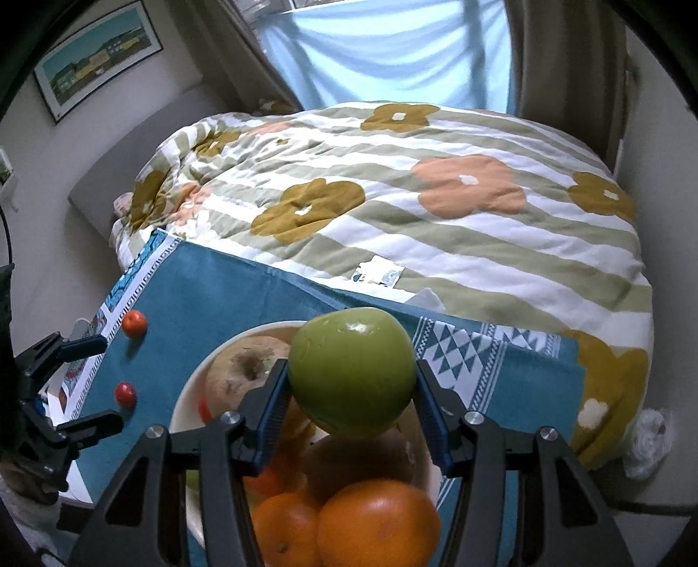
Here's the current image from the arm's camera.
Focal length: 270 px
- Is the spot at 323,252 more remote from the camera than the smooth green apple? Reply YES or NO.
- YES
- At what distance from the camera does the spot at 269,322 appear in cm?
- about 23.6 centimetres
